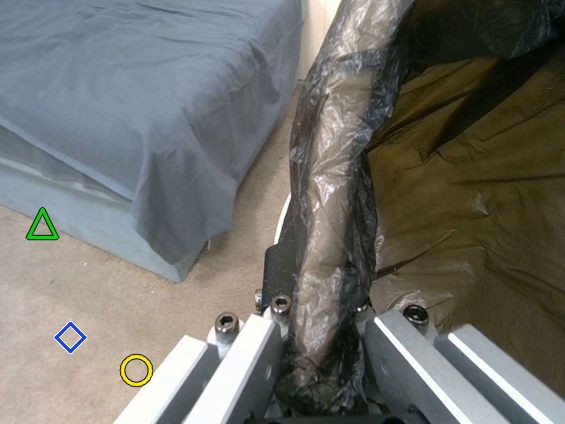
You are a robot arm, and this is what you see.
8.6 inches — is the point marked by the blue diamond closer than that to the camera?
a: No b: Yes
a
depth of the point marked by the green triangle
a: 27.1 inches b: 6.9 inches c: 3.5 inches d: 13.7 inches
a
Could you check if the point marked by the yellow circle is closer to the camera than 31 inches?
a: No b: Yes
b
